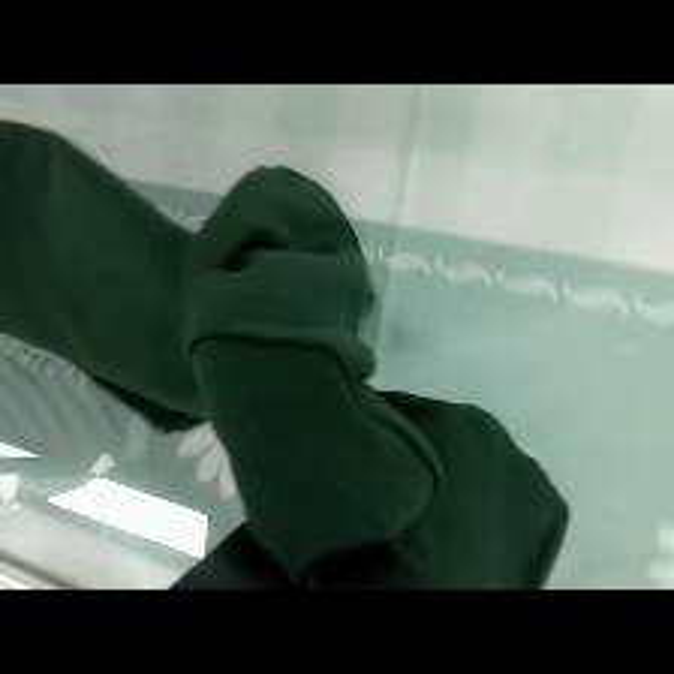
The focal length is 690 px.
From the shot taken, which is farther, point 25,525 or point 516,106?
point 25,525

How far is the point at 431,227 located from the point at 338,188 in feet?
0.20

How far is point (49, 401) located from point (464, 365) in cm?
33.3

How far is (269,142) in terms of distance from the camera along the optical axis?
429 mm

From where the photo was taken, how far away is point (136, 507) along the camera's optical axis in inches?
21.34

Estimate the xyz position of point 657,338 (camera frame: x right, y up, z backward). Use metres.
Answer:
(0.191, 0.019, -0.362)

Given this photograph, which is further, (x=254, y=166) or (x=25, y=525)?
(x=25, y=525)

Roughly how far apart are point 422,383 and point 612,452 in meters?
0.11

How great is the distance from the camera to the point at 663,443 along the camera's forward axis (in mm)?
371

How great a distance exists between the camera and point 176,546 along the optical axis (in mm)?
533

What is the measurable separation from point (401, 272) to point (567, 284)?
93 mm

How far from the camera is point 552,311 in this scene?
0.38 metres

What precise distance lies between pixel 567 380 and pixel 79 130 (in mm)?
361

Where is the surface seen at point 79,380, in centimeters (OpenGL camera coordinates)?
(-16.6, -0.5, -53.6)

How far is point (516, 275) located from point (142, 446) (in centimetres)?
29.7

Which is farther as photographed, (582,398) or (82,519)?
(82,519)

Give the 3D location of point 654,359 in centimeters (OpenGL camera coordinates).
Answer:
(19.1, 0.8, -36.4)

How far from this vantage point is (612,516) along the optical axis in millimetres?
389

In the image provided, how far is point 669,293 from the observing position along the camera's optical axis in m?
0.36

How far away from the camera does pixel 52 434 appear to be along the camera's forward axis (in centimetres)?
56.2

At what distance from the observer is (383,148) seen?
15.90 inches
